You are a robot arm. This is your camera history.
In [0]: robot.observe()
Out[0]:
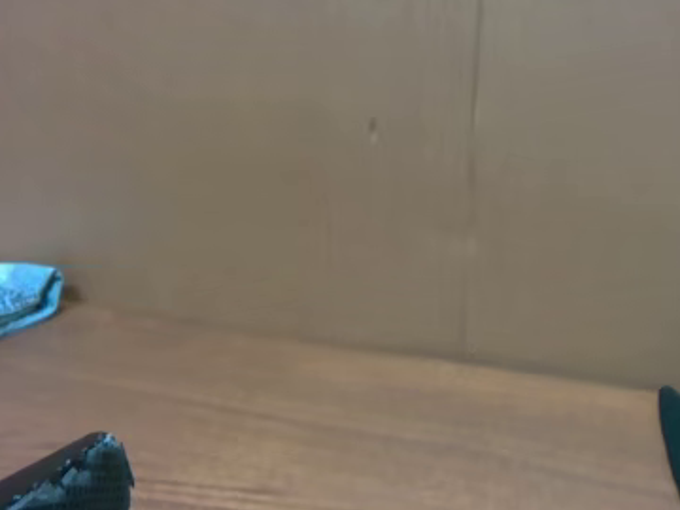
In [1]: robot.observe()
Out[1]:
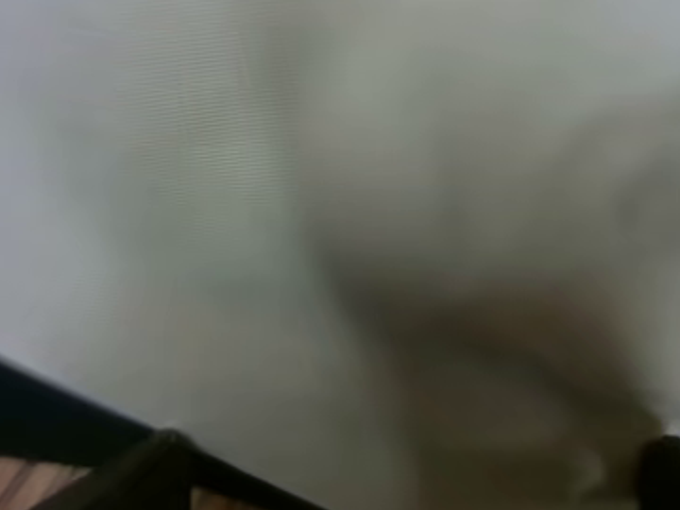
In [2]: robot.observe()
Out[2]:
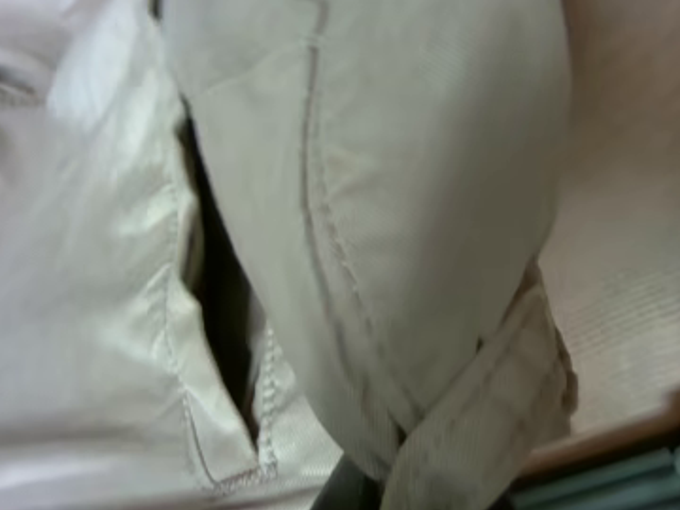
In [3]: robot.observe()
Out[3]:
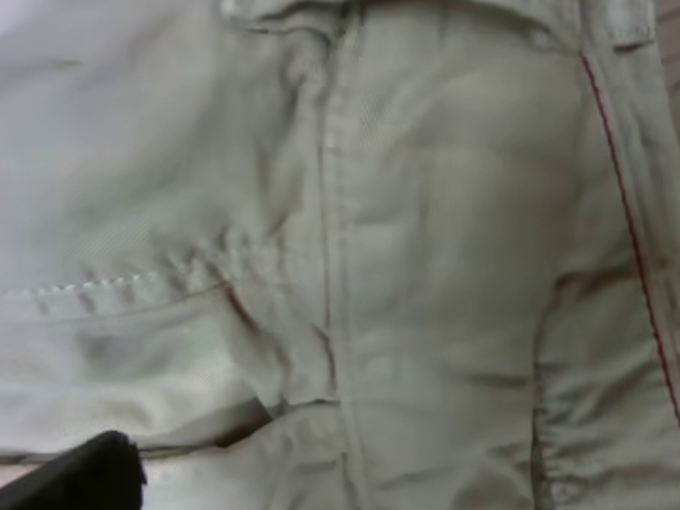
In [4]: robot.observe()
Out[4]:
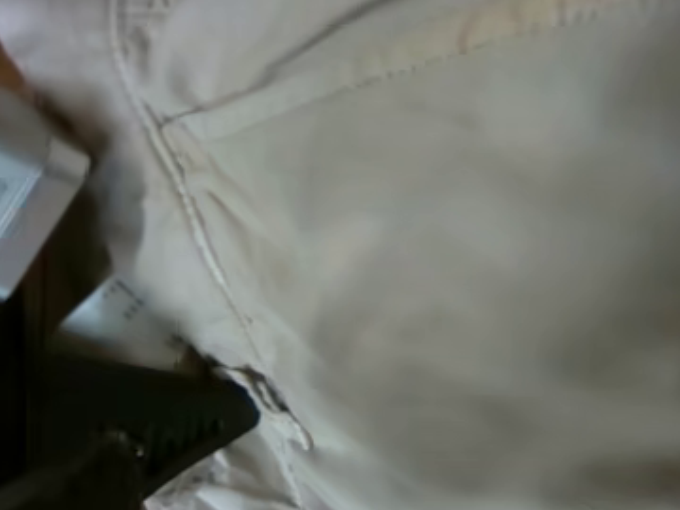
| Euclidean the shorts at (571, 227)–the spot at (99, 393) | 132 mm |
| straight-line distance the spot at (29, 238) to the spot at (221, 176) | 59 mm |
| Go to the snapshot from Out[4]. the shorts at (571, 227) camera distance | 151 mm |
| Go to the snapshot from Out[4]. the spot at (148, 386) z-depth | 181 mm |
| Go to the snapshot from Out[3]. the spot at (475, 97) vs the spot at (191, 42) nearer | the spot at (475, 97) |
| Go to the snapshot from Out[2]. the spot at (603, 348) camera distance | 316 mm |
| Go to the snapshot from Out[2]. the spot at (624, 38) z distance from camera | 259 mm |
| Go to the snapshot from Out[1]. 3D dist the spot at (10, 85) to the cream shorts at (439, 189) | 70 mm |
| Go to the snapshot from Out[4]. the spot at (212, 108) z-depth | 192 mm |
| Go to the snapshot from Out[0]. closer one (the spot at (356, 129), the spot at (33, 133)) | the spot at (356, 129) |
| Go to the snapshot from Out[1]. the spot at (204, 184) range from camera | 108 mm |
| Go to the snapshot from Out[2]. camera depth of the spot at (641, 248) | 289 mm |
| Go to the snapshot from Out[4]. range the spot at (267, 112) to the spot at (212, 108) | 19 mm |
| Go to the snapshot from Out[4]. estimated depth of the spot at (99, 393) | 172 mm |
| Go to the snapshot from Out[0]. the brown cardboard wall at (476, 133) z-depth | 579 mm |
